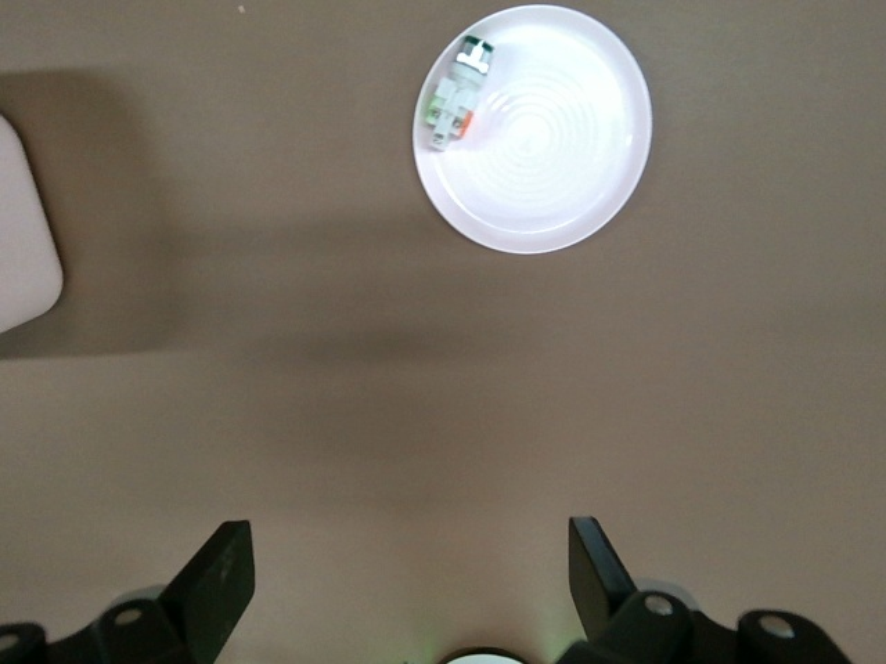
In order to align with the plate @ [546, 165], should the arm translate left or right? Right.
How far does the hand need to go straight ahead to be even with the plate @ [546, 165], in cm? Roughly 29.5 cm.
